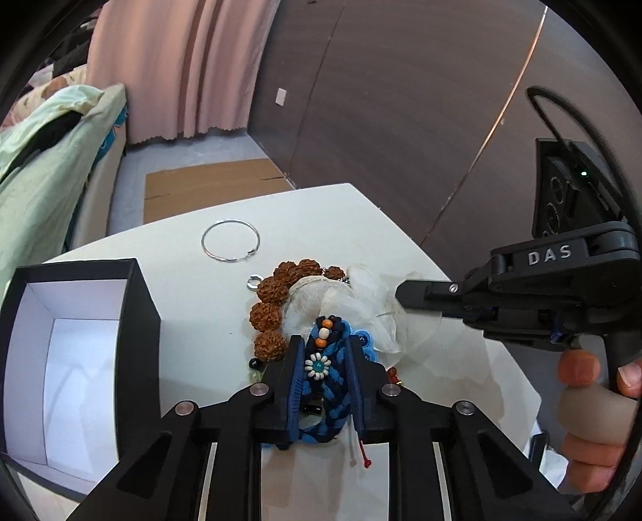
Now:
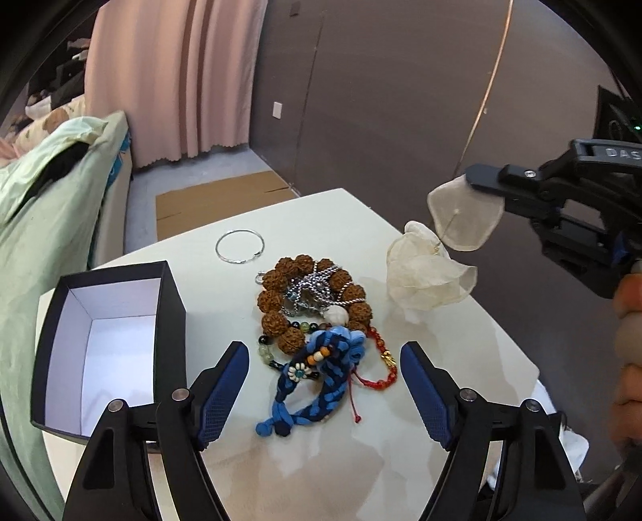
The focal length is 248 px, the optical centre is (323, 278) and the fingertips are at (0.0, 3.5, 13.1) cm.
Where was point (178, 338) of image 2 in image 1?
[149, 351]
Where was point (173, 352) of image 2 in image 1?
[141, 368]
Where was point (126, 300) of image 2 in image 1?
[91, 301]
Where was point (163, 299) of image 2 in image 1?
[129, 304]
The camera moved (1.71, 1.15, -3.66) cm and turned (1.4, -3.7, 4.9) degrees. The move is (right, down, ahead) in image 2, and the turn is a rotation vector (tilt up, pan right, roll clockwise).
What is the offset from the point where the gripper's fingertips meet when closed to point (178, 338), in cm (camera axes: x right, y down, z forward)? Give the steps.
Same point in image 1: (149, 351)
Lens distortion: too large to triangulate
Estimated depth ≈ 14.5 cm
Right of the camera ≈ -9.9 cm
Down from the camera ≈ 4.1 cm
Offset = (right, down, depth) − fingertips = (-9.9, 4.1, 14.5) − (0.0, 3.5, 13.1) = (-9.9, 0.6, 1.4) cm
Between the fingers? no
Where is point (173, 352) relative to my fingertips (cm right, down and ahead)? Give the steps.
Same point in image 1: (141, 368)
Lens distortion: too large to triangulate
Estimated depth ≈ 12.7 cm
Right of the camera ≈ -9.2 cm
Down from the camera ≈ 4.5 cm
Offset = (right, down, depth) − fingertips = (-9.2, 4.5, 12.7) − (0.0, 3.5, 13.1) = (-9.2, 1.0, -0.4) cm
Between the fingers? no
